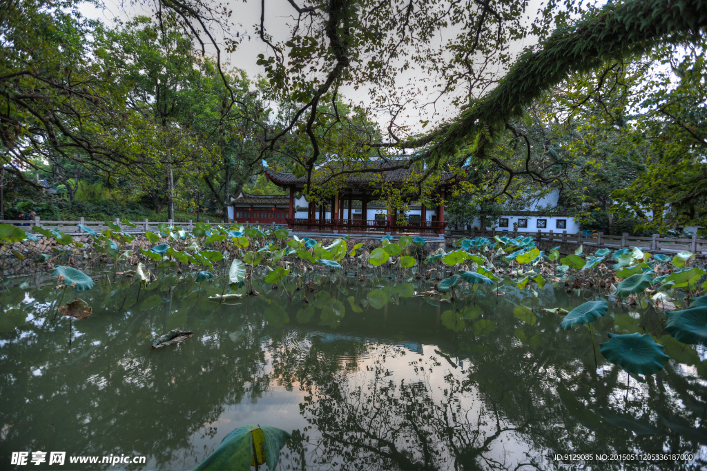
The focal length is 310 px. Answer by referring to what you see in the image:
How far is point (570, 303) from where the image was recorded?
546 cm

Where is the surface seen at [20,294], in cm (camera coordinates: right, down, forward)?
(-554, 99, 517)

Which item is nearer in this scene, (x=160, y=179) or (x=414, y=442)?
(x=414, y=442)

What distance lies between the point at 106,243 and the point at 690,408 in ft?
29.2

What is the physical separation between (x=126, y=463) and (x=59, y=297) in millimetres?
4896

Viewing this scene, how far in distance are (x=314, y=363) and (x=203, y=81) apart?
18.0 m

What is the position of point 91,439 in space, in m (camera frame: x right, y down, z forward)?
(-1.51, 1.18, 1.79)

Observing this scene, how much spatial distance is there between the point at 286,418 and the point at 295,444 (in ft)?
0.83

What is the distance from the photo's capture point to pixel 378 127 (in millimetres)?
5090

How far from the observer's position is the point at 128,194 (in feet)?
46.3

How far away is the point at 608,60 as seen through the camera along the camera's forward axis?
2521 millimetres

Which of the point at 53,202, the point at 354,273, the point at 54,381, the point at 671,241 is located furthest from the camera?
the point at 53,202

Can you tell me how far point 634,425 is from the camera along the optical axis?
206 cm

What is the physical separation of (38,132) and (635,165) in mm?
18588

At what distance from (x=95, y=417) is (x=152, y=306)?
3.00 m

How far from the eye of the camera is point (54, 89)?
5.09 m

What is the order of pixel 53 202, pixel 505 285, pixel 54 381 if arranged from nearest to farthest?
1. pixel 54 381
2. pixel 505 285
3. pixel 53 202

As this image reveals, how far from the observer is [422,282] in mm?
7387

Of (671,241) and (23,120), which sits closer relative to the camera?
(23,120)

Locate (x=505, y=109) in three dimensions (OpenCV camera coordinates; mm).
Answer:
(1477, -1231, 3029)

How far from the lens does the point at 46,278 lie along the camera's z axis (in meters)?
6.75

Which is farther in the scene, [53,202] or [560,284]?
[53,202]

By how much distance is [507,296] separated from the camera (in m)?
6.04
